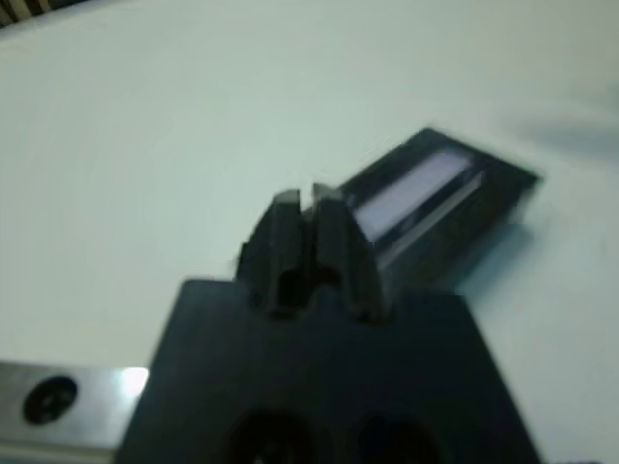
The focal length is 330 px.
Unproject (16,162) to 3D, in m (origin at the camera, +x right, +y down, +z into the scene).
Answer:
(-0.186, -0.044, 0.202)

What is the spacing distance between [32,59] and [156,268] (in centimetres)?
26.5

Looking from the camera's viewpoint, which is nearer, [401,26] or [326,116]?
[326,116]

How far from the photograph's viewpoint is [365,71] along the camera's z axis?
260mm

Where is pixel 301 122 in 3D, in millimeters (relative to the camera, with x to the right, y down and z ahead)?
(-5, -75, 223)

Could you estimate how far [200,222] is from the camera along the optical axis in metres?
0.175

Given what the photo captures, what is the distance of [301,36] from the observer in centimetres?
29.4

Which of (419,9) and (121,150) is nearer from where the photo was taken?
(121,150)

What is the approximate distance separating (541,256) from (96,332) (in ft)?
0.685

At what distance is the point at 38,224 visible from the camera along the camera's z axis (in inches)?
6.86

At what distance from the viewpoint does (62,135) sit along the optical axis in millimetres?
216

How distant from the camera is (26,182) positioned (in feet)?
0.629

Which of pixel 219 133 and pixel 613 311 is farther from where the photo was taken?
pixel 219 133

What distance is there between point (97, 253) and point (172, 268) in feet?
0.136

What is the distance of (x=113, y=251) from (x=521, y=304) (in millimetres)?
195

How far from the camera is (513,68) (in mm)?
261

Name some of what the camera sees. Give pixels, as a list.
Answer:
- lid (416, 190)

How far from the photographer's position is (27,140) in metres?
0.214
